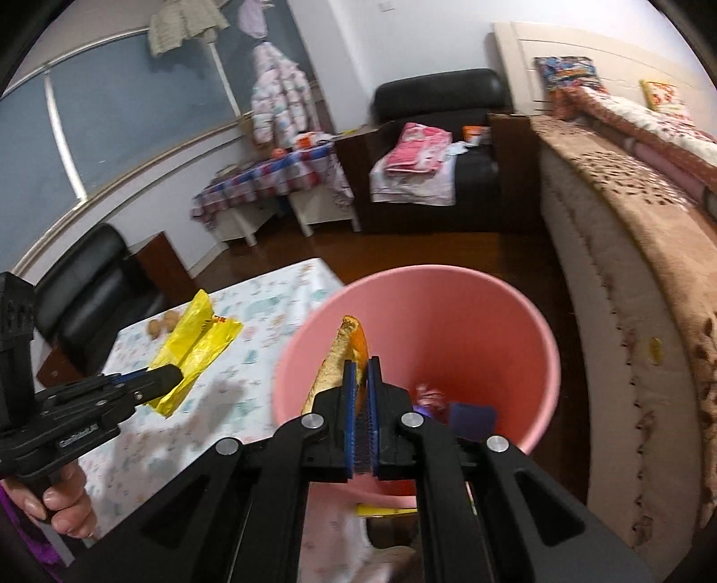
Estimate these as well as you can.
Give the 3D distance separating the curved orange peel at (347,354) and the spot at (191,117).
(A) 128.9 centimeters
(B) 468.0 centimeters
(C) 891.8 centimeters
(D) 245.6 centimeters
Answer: D
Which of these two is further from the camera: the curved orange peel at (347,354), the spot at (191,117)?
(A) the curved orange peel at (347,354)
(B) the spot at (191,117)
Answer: B
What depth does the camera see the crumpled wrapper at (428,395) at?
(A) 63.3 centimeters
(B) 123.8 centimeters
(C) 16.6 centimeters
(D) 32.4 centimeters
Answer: D
